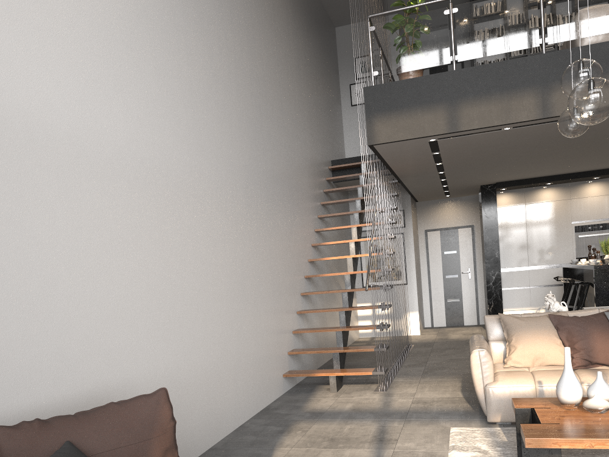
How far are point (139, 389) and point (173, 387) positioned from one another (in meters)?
0.42

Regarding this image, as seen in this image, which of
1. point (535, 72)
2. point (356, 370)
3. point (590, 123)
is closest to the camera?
point (590, 123)

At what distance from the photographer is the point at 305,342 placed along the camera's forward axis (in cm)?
694

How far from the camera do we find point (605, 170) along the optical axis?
9.04 meters

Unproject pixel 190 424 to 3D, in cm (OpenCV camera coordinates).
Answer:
(-88, 149, 390)

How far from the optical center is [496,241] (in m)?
9.56

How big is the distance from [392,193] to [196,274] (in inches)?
176

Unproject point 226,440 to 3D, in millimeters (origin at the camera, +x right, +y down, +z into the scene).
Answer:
(-668, 1790, 4302)

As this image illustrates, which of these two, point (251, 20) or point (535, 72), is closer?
point (535, 72)

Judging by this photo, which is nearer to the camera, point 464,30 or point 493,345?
point 493,345

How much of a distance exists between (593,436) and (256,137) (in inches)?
174

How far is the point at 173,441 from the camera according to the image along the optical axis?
2.28m

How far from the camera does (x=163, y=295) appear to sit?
12.5ft

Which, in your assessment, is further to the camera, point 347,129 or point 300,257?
point 347,129

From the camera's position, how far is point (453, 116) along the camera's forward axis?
18.4 feet

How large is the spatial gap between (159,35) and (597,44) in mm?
3939

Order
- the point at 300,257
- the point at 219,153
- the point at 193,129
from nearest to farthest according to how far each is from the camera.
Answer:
the point at 193,129
the point at 219,153
the point at 300,257

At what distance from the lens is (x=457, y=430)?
13.2 ft

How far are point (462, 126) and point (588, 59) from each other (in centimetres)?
239

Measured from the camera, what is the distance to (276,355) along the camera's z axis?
19.2 feet

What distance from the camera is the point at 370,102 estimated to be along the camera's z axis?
19.2 ft

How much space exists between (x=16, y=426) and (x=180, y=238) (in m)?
2.32

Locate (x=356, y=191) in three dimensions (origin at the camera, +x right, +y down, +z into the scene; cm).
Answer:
(101, -68, 1055)
